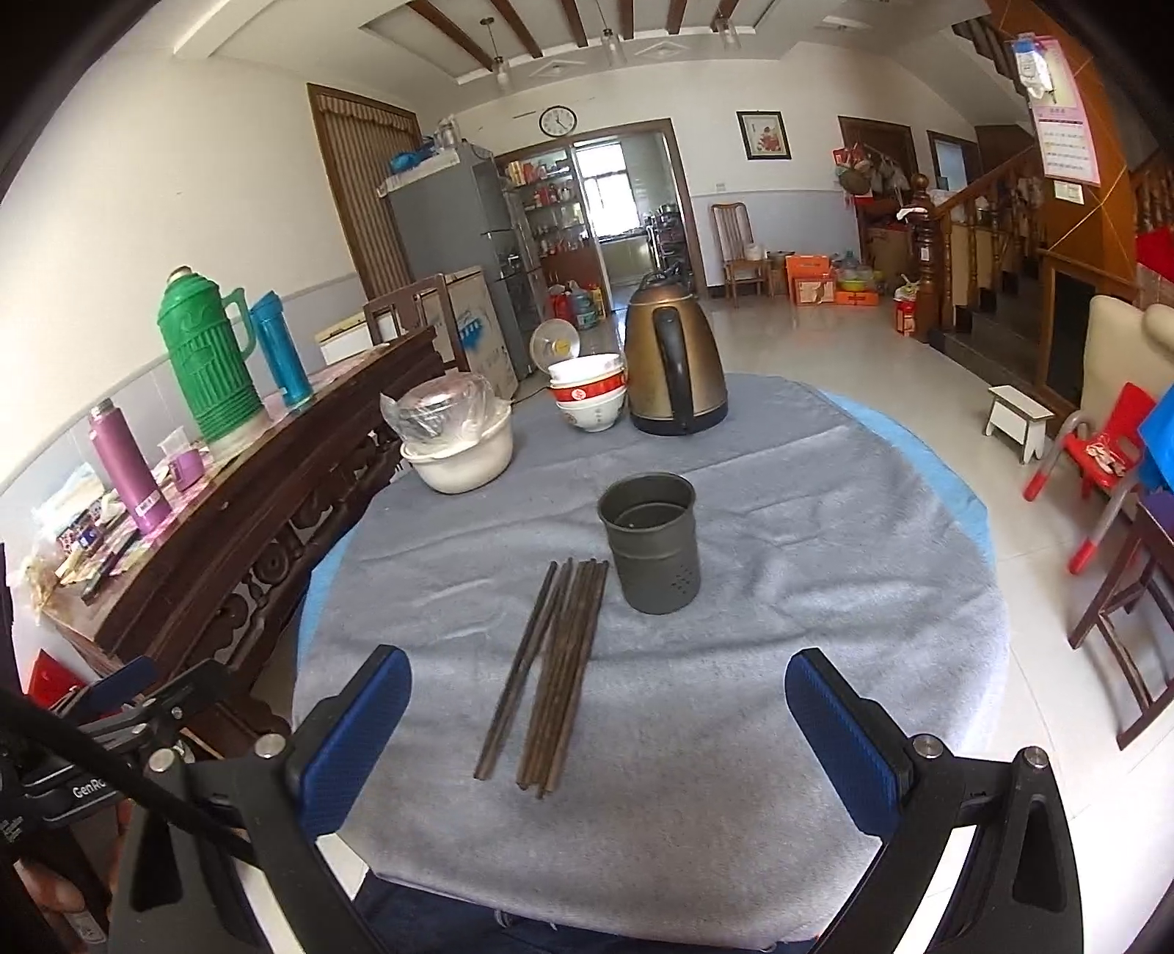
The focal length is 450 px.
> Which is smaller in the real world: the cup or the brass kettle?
cup
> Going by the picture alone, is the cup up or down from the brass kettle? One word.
down
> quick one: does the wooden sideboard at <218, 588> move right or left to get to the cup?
right
